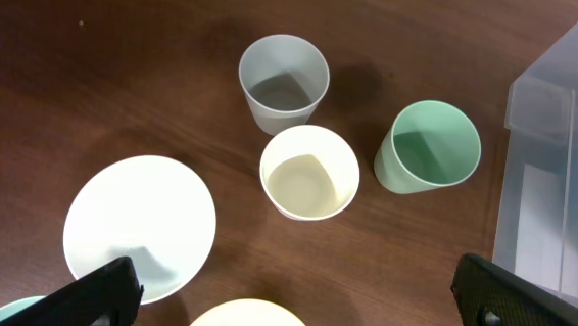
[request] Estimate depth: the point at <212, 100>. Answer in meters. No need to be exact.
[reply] I'd estimate 0.36 meters.
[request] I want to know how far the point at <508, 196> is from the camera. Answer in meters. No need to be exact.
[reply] 0.35 meters or so.
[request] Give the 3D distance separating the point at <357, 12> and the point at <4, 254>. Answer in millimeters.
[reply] It's about 451 millimeters.
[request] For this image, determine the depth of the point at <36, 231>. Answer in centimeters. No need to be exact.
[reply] Around 31 centimeters.
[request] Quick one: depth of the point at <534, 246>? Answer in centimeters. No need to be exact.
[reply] Estimated at 33 centimeters.
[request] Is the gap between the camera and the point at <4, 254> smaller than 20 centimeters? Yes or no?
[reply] No.
